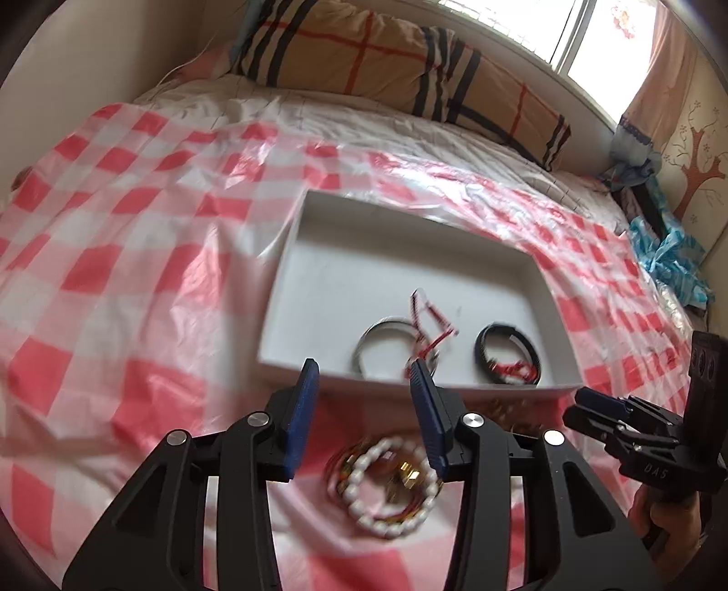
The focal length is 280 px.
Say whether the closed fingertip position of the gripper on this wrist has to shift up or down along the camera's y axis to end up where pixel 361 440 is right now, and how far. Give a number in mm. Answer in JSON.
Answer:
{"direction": "down", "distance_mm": 59}

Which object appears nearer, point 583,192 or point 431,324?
point 431,324

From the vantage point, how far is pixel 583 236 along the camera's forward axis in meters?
0.540

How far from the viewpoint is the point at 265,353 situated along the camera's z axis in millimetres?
164

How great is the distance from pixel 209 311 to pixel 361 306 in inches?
4.73

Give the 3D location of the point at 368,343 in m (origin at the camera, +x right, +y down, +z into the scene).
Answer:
(0.005, 0.036, 0.212)

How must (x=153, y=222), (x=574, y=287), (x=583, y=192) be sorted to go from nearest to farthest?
(x=153, y=222) → (x=574, y=287) → (x=583, y=192)

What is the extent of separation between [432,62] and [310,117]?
0.449 meters

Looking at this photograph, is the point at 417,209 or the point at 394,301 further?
the point at 417,209

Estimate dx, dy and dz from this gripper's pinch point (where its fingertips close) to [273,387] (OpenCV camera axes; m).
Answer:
(-0.058, 0.025, 0.041)

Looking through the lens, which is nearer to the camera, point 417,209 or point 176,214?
point 176,214

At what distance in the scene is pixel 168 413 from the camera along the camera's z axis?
11.8 cm

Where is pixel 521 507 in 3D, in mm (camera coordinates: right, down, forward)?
(122, 162, 143)

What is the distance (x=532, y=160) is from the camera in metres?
0.807

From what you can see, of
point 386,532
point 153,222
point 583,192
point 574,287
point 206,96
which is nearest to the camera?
point 386,532

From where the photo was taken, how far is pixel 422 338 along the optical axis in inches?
8.87

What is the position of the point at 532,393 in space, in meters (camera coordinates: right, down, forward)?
(0.144, 0.083, 0.196)

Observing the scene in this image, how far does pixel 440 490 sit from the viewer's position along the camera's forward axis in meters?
0.151

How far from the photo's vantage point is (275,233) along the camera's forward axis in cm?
24.8

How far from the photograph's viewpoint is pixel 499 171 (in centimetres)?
62.8

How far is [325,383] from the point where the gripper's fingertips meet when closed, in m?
0.046

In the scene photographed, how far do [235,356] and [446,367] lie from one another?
161 mm

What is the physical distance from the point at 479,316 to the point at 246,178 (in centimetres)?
32.1

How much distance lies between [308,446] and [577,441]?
26.7cm

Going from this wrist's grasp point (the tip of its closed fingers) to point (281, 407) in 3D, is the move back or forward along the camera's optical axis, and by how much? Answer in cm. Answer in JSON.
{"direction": "back", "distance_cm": 4.5}

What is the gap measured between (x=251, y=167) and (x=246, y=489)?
0.385m

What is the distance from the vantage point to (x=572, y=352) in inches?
8.93
